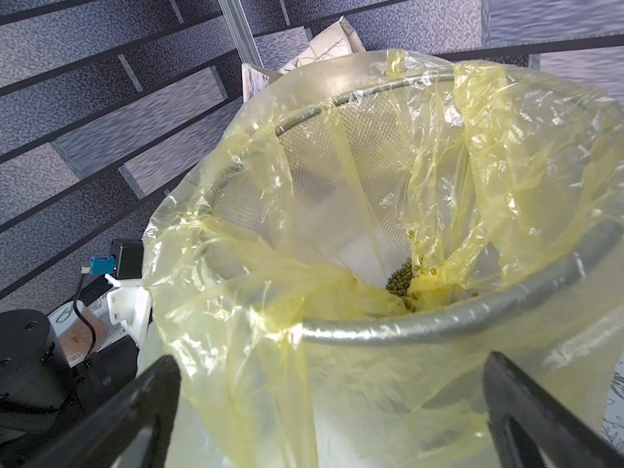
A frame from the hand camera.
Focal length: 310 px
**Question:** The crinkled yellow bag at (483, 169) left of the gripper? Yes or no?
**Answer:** No

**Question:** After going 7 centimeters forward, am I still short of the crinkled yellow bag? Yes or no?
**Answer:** Yes

